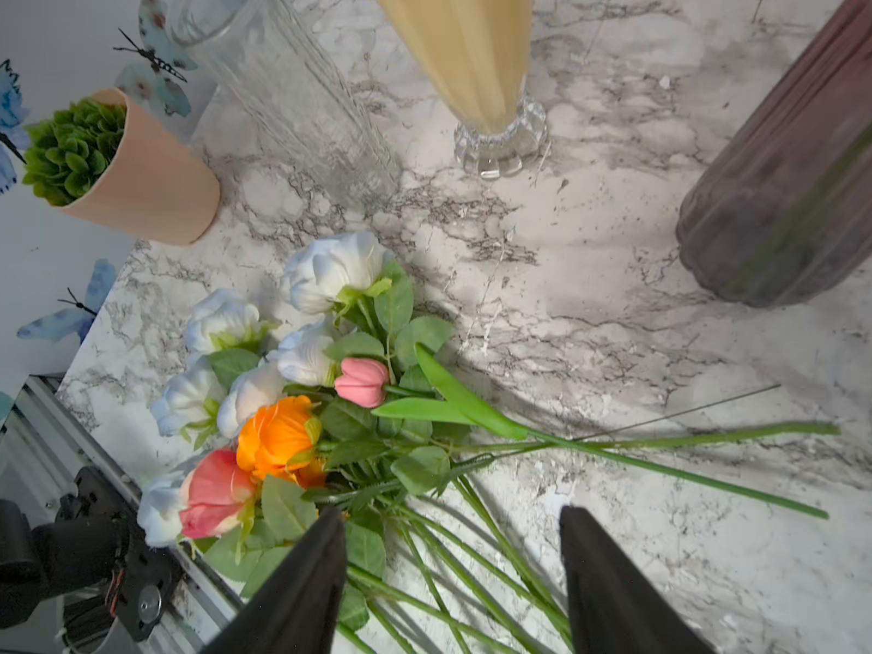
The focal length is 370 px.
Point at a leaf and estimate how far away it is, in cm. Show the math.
Location: (421, 468)
Edges: (401, 482), (448, 455)
Apparent span = √((448 − 401)² + (482 − 455)²) = 54 px
Physical span ≈ 3.6 cm
Distance = focal length × physical span / apparent span = 370 × 3.6 / 54 = 24.7 cm
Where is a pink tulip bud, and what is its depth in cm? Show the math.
Location: (359, 385)
Edges: (355, 402), (370, 359)
Apparent span = √((370 − 355)² + (402 − 359)²) = 46 px
Physical span ≈ 3.3 cm
Distance = focal length × physical span / apparent span = 370 × 3.3 / 46 = 26.5 cm
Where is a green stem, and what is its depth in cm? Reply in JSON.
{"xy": [384, 589], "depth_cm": 27.0}
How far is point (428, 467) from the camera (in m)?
0.26
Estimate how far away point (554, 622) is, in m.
0.24
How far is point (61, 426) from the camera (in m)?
0.48
